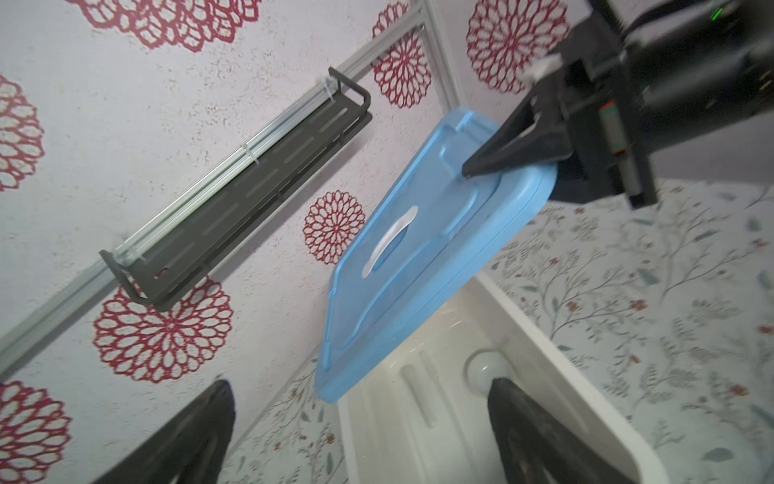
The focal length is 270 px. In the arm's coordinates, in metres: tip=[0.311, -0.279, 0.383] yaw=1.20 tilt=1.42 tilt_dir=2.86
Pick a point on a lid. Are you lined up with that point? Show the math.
Lid: pixel (442, 224)
Going straight down, the gripper lands: below the image
Offset right in the image ≈ 0.046 m
Offset up in the image ≈ 0.161 m
Image right, in the arm's axes = (cos(yaw), sin(yaw)) = (cos(1.20), sin(1.20)) = (0.362, 0.932)
Image up, in the arm's axes = (-sin(yaw), cos(yaw)) = (-0.932, 0.362)
Move = offset right × image right + offset up × image up = 0.046 × (0.362, 0.932) + 0.161 × (-0.932, 0.362) = (-0.133, 0.101) m
Target = tip + move = (0.311, -0.279) + (-0.133, 0.101) = (0.178, -0.178) m
Distance to move = √((-0.133)² + 0.101²) = 0.167 m
Lined up (within 0.02 m)? 0.167 ≥ 0.02, so no
